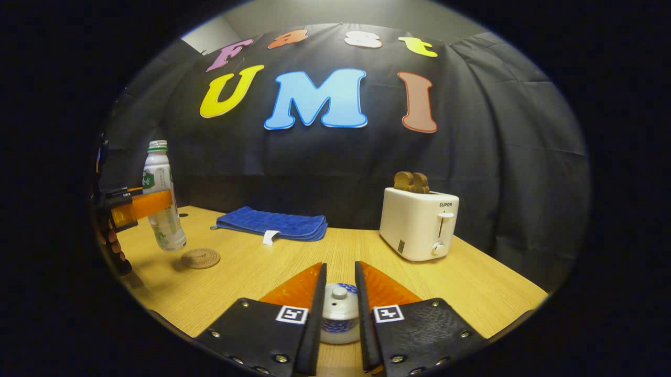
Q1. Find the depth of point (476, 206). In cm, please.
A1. I'd say 45.2 centimetres.

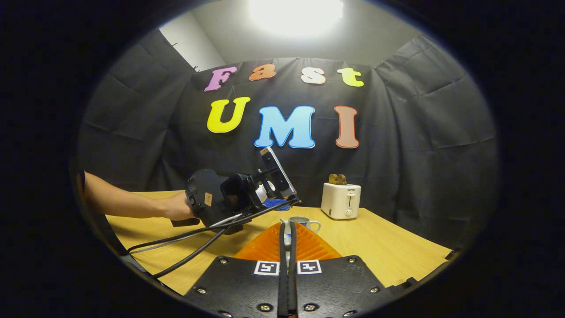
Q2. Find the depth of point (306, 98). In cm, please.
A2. I'd say 84.4 centimetres.

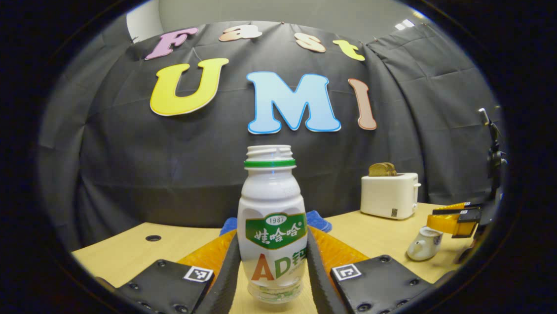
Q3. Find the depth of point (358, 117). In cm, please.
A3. I'd say 68.0 centimetres.

